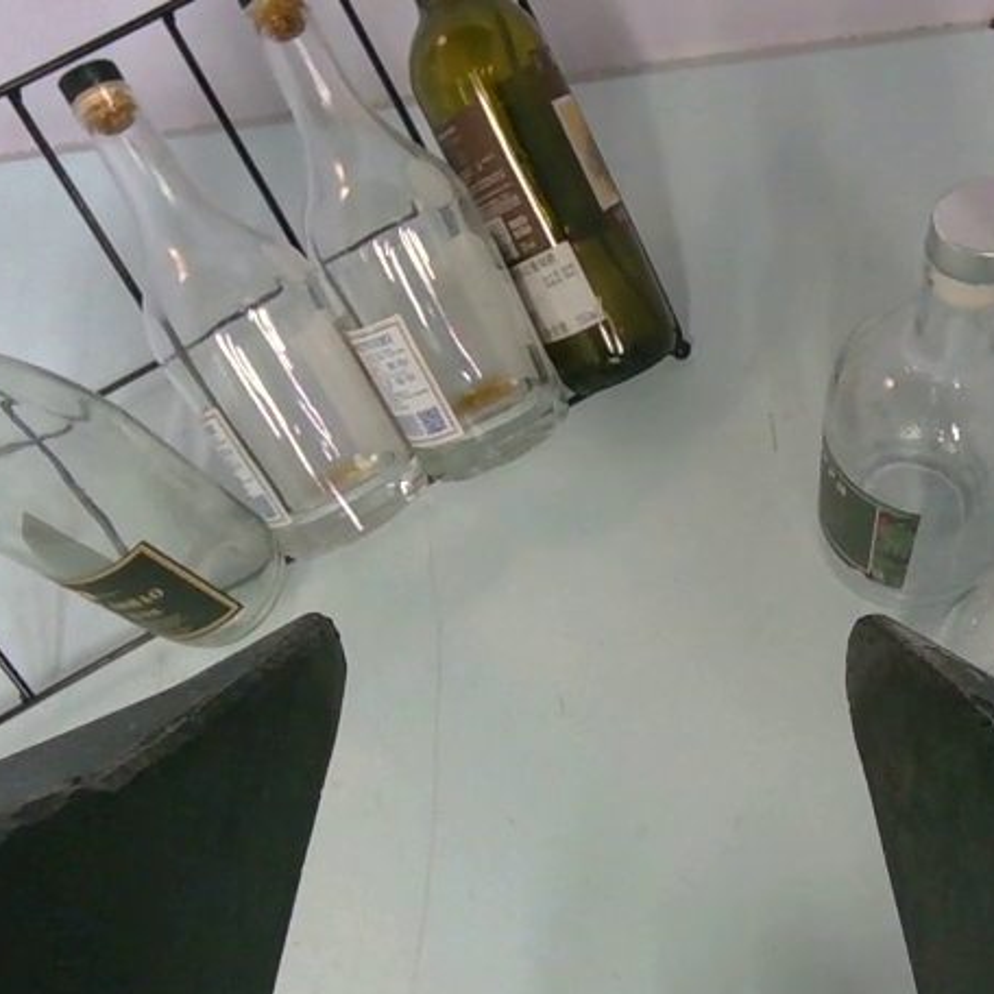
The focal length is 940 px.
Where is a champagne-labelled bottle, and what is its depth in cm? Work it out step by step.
Location: (447, 343)
Edges: (318, 262), (460, 186)
Size in the image = √((460 - 318)² + (262 - 186)²) = 161 px
Physical size ≈ 8.2 cm
Distance = focal length × physical size / size in the image = 940 × 8.2 / 161 = 47.9 cm
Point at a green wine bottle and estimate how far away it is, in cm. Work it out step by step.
Location: (493, 92)
Edges: (483, 210), (598, 153)
Size in the image = √((598 - 483)² + (210 - 153)²) = 128 px
Physical size ≈ 6.7 cm
Distance = focal length × physical size / size in the image = 940 × 6.7 / 128 = 49.2 cm
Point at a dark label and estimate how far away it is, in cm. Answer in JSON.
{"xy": [873, 532], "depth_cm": 41.1}
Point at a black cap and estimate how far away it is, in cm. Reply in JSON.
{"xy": [88, 75], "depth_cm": 43.2}
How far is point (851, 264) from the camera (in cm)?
58.0
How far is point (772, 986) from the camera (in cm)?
41.4
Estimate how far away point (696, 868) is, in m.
0.441
